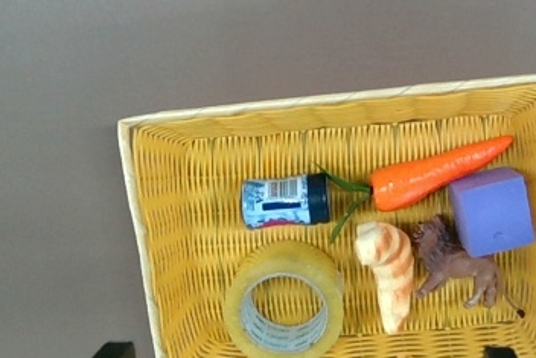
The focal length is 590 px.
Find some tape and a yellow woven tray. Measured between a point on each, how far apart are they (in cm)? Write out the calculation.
Tape: pixel (277, 345), depth ≈ 56.1 cm
Yellow woven tray: pixel (189, 159), depth ≈ 56.5 cm
Gap across the image ≈ 19.6 cm
Depth gap = 56.5 - 56.1 = 0.4 cm
Total distance = √(gap across the image² + depth gap²) = √(19.6² + 0.4²) = 19.6 cm
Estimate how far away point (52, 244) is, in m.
0.587
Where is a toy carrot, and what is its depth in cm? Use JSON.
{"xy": [399, 185], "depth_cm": 53.6}
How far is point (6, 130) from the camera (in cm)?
56.8
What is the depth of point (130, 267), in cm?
59.1
